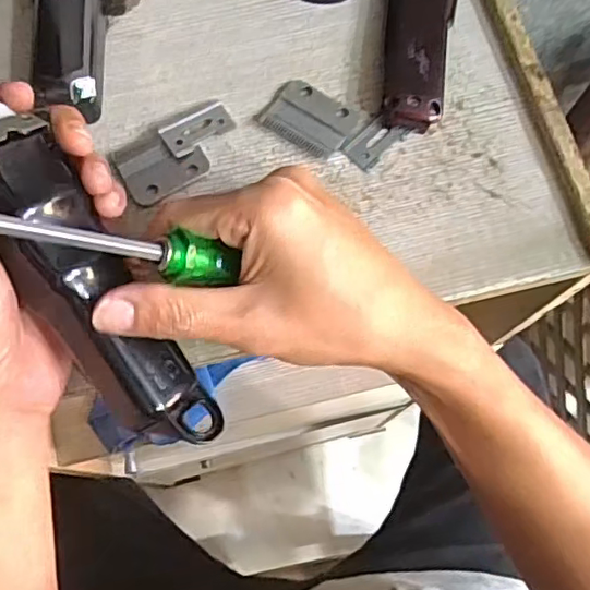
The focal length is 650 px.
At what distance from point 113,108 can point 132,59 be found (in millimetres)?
34

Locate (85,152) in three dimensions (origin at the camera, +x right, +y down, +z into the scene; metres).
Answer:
(-0.090, -0.061, 0.273)

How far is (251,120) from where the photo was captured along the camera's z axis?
36.3 cm

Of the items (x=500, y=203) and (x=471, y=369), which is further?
(x=500, y=203)

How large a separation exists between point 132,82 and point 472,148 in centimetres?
19.8

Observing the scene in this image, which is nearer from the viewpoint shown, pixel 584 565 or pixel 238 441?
pixel 584 565

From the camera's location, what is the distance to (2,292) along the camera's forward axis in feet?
0.856

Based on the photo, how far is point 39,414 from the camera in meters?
0.296

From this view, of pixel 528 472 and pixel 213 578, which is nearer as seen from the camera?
pixel 528 472

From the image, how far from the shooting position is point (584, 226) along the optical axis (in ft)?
1.121

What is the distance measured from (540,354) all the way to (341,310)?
0.869 metres

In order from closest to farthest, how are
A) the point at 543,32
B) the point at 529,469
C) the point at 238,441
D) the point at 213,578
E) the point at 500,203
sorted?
the point at 529,469, the point at 500,203, the point at 213,578, the point at 543,32, the point at 238,441

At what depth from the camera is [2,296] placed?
0.261 m

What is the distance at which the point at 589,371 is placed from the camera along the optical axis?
3.059 ft

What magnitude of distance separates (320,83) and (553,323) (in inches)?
29.11

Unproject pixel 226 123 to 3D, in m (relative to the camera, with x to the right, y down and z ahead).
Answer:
(-0.039, -0.097, 0.362)

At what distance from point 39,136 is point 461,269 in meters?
0.216

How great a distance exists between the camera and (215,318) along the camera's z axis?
0.267m

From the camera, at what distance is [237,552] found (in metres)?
1.128

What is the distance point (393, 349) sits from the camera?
0.280 meters

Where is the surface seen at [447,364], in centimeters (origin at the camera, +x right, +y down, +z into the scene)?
(6.6, 3.0, 28.5)

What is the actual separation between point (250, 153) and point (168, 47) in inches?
3.41

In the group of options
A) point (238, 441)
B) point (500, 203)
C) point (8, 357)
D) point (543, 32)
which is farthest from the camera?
point (238, 441)
